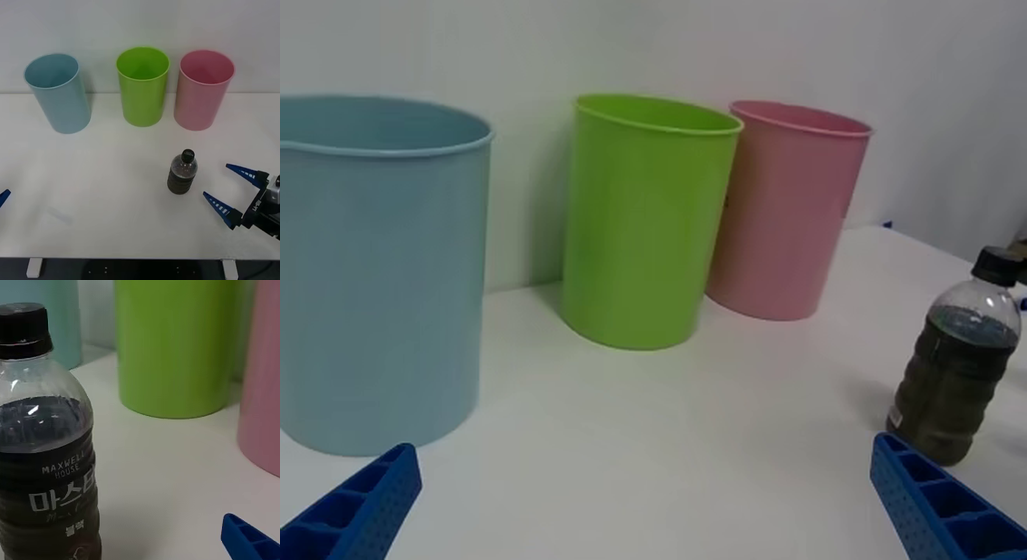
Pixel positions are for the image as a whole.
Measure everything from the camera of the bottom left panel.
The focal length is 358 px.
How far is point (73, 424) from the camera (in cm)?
18.4
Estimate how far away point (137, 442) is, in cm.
40.4
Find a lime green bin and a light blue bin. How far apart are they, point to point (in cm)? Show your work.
Lime green bin: pixel (179, 312), depth ≈ 38.1 cm
Light blue bin: pixel (30, 289), depth ≈ 53.2 cm
Offset in the image plane ≈ 20.3 cm
Depth offset = 53.2 - 38.1 = 15.1 cm
Distance = √(offset in the image plane² + depth offset²) = √(20.3² + 15.1²) = 25.3 cm
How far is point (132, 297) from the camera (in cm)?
40.1
